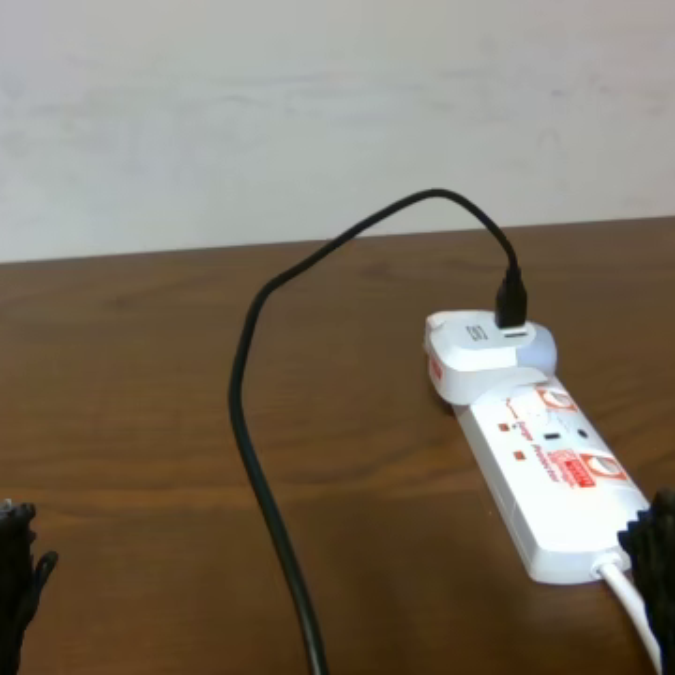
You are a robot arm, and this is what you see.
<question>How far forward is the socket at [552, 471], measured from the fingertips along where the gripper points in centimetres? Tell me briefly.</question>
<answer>Approx. 17 cm.</answer>
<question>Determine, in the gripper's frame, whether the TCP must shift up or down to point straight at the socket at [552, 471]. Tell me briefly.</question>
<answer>It's down in the gripper's frame.</answer>
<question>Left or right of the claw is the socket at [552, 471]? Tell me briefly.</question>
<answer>Easy: right.</answer>
